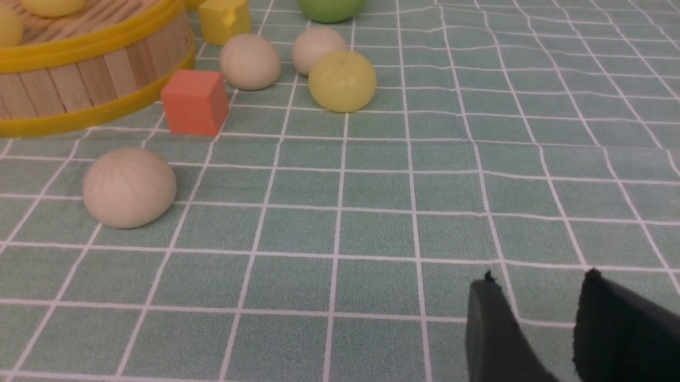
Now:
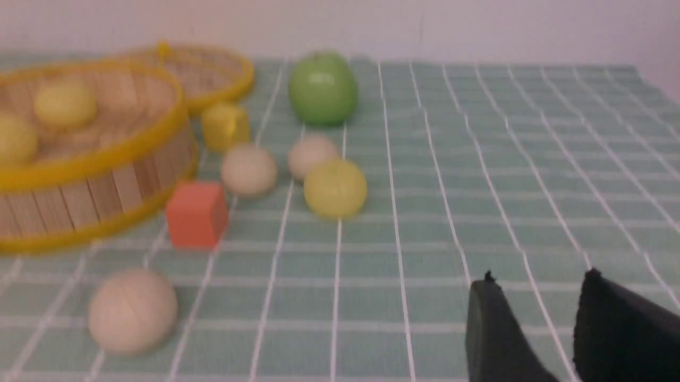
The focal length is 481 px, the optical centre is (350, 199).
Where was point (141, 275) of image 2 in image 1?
[137, 150]
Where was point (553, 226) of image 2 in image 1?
[572, 122]
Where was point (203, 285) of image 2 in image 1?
[203, 168]
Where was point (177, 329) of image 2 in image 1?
[177, 209]
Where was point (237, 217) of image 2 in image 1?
[238, 108]
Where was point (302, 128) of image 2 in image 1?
[307, 23]
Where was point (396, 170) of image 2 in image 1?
[407, 66]
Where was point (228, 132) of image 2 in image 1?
[227, 22]
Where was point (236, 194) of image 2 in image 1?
[236, 85]
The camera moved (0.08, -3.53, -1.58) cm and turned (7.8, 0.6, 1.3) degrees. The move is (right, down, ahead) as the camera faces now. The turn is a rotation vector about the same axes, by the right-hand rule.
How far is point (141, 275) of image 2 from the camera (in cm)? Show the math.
Match in image 1: (137, 150)
Lens distortion: small
Corrected for the turn = (137, 150) rotated by (-7.8, -0.6, -1.3) degrees = (131, 220)
Disparity in y = 220 - 275 = -55 px
Pixels from centre = 220 - 199 = 21 px
Depth = (focal length * move down - pixels from centre * move ahead) / disparity = (481 * (-3.53) - 21 * (-1.58)) / (-55) = (-1697.93 - (-33.18)) / (-55) = -1664.75 / (-55) = 30.3 cm
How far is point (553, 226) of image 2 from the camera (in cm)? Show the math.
Match in image 1: (572, 122)
Lens distortion: small
Corrected for the turn = (572, 122) rotated by (-7.8, -0.6, -1.3) degrees = (562, 183)
Disparity in y = 183 - 226 = -43 px
Pixels from centre = 183 - 199 = -16 px
Depth = (focal length * move down - pixels from centre * move ahead) / disparity = (481 * (-3.53) - (-16) * (-1.58)) / (-43) = (-1697.93 - 25.28) / (-43) = -1723.21 / (-43) = 40.1 cm
